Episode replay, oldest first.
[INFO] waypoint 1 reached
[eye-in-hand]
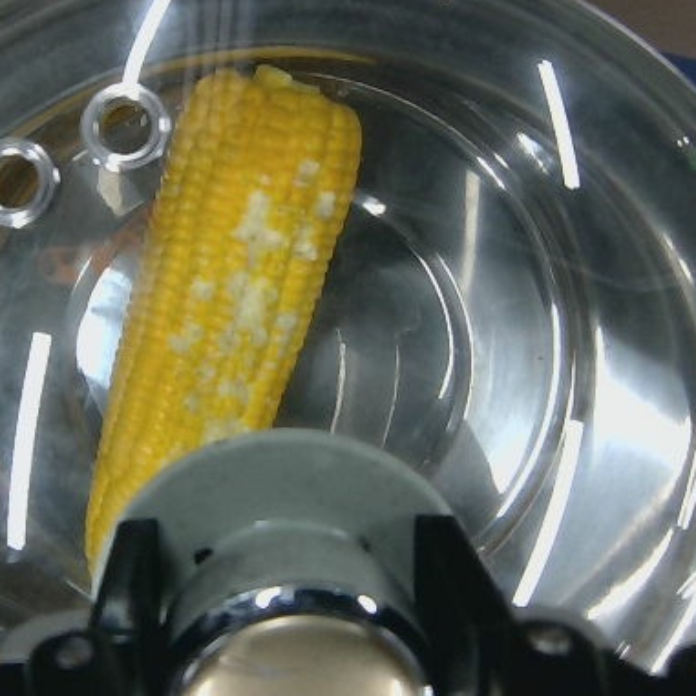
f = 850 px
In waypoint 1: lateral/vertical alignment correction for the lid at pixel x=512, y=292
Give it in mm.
right: 77; up: 35
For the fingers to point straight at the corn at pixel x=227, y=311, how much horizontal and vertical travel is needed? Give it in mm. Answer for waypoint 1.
left: 11; up: 36
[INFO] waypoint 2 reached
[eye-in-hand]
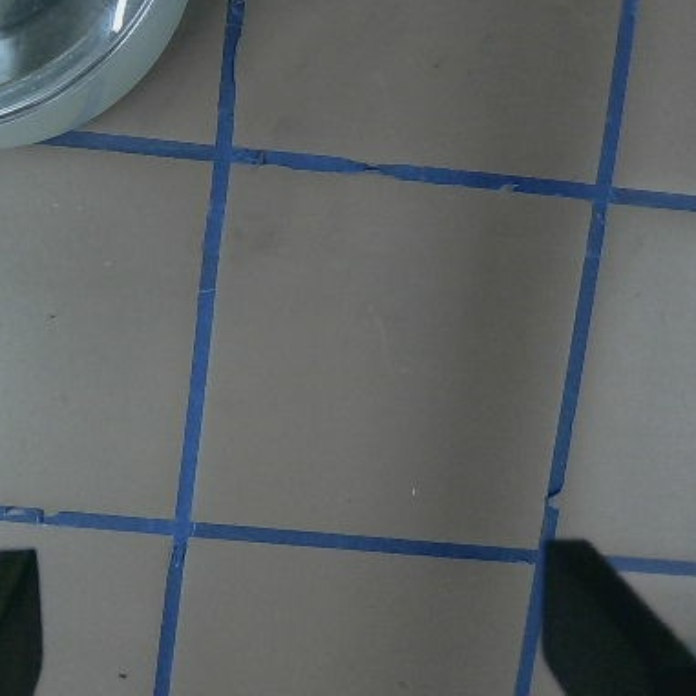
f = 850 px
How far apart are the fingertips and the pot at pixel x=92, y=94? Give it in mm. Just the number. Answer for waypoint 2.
293
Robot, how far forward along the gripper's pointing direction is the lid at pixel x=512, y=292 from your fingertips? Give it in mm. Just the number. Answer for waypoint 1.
106
